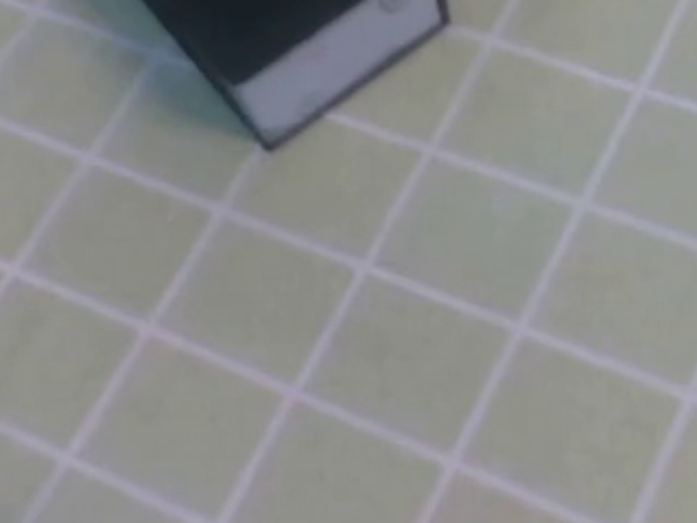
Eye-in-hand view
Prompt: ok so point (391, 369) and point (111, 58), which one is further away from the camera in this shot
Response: Point (111, 58).

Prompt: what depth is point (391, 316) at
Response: 373 mm.

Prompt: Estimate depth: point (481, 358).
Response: 362 mm.

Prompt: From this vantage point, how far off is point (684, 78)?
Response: 384 mm.

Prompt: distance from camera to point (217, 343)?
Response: 382 mm.

